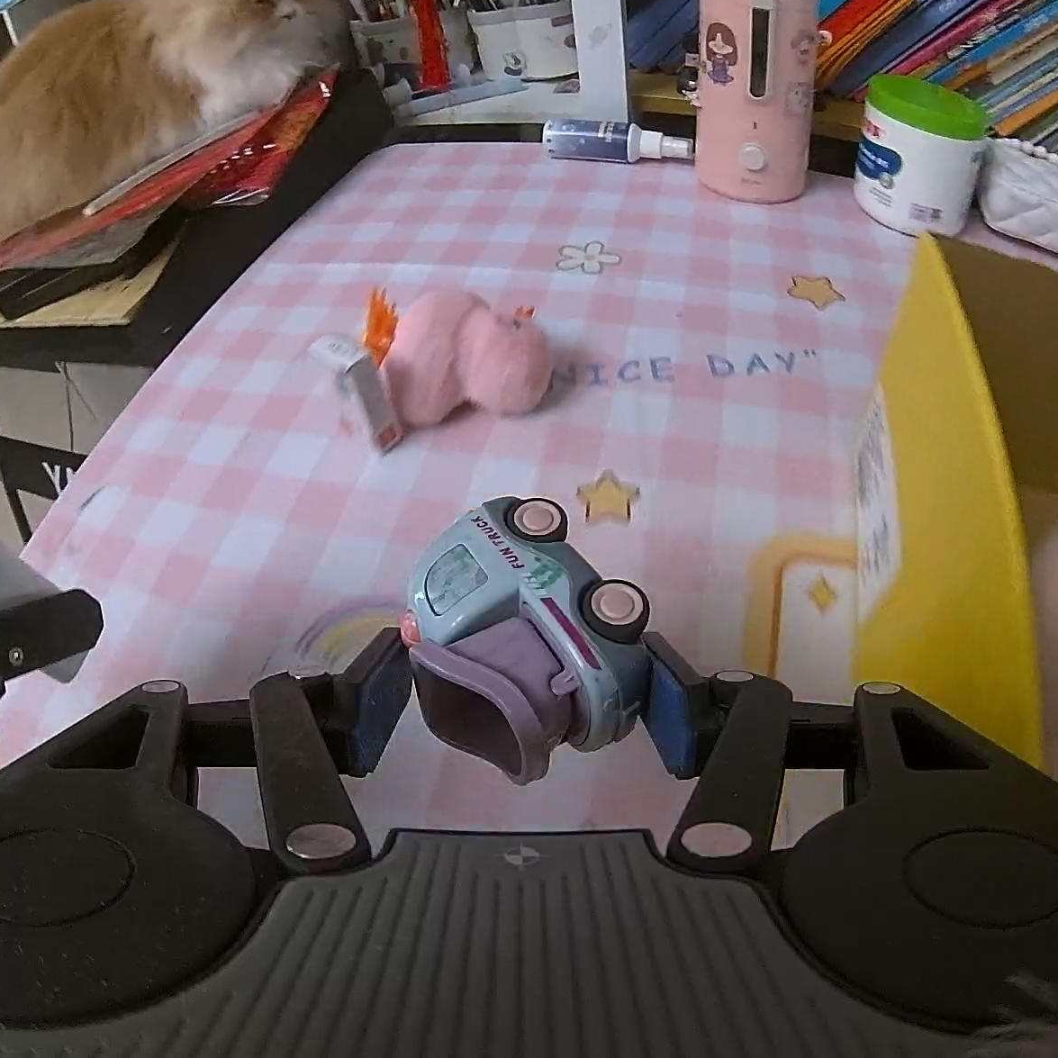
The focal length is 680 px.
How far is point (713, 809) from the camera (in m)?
0.061
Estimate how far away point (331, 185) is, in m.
0.522
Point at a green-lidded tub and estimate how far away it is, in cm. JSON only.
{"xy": [921, 158], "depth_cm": 35.1}
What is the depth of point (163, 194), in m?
0.409
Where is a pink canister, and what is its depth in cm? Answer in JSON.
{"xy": [754, 92], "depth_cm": 36.8}
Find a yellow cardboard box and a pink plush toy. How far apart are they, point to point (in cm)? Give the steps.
Yellow cardboard box: pixel (954, 463), depth: about 15.5 cm
Pink plush toy: pixel (470, 358), depth: about 29.4 cm
Difference in the image plane: about 14.7 cm
Depth difference = 29.4 - 15.5 = 13.9 cm
Straight-line distance = sqrt(difference in the image plane^2 + depth difference^2) = sqrt(14.7^2 + 13.9^2) = 20.2 cm
